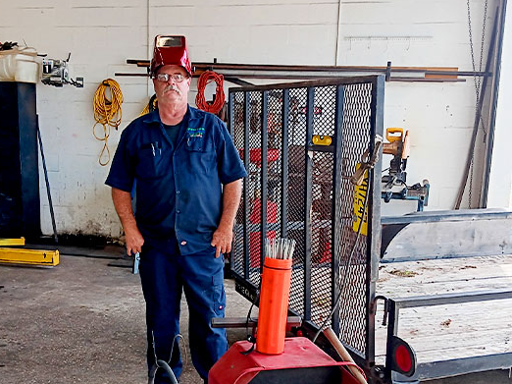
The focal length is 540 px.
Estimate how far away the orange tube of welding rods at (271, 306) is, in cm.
153.7
